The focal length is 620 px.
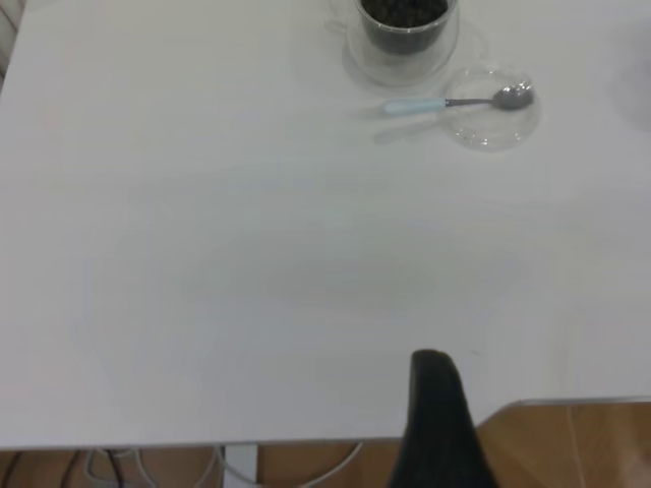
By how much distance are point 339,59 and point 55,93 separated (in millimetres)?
268

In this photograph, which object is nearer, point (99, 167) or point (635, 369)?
point (635, 369)

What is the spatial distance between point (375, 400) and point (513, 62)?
55.0cm

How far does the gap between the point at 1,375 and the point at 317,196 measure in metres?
0.28

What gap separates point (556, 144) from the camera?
1.796 feet

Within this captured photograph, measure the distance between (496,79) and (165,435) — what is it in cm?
42.0

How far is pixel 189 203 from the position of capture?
0.53 m

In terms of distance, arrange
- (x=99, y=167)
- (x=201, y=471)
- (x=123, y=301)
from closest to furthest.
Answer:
(x=123, y=301), (x=99, y=167), (x=201, y=471)

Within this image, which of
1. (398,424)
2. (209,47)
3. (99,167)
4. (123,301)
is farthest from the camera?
(209,47)

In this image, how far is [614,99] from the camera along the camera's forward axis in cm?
56.6

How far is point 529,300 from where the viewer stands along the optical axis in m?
0.49

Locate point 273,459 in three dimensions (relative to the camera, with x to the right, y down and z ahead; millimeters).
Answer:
(-108, 378, 1139)

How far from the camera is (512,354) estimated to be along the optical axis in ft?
1.54

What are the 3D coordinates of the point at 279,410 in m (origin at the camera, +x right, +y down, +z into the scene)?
(-0.039, 0.117, 0.457)

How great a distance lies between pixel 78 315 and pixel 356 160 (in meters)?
0.26

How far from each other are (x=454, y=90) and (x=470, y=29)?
77mm

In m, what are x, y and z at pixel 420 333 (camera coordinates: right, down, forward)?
(0.068, 0.064, 0.478)

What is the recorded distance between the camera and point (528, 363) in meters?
0.47

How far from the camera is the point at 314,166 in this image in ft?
1.79

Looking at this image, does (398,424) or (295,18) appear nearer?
(398,424)

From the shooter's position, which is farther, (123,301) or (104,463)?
(104,463)

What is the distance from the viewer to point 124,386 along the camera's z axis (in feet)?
1.54

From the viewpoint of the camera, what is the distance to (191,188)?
1.771ft
